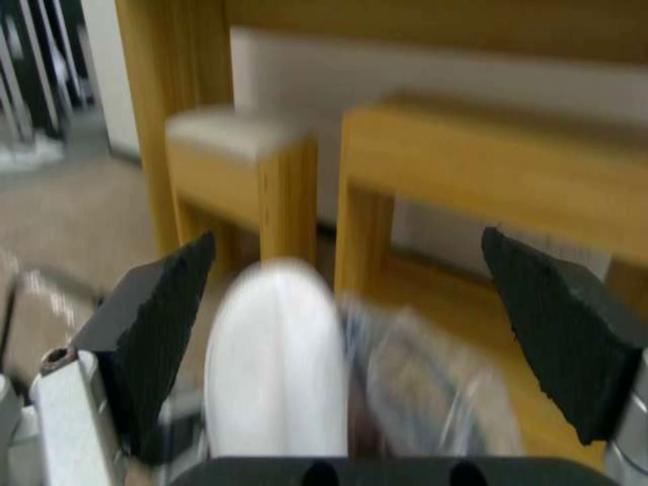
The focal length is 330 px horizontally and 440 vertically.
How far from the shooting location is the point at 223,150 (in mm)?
784

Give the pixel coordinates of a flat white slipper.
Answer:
(277, 358)

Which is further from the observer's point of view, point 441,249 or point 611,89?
point 441,249

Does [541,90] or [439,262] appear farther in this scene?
[439,262]

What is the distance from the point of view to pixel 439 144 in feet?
1.820

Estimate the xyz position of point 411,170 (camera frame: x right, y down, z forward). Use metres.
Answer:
(0.155, -0.099, 0.590)

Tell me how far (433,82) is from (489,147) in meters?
0.531

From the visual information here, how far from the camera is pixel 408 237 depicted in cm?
117.4

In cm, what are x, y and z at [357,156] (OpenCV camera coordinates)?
(6.2, -12.6, 63.1)

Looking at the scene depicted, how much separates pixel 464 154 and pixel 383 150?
13.8 centimetres

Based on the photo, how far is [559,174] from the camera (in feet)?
1.592

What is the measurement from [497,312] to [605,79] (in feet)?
1.614

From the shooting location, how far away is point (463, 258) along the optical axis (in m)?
1.097

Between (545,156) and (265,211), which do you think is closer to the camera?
(545,156)

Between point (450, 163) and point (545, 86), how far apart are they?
50.9 centimetres

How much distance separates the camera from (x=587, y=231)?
1.607ft

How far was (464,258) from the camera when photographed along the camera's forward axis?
3.598 feet

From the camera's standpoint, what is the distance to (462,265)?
1.104m
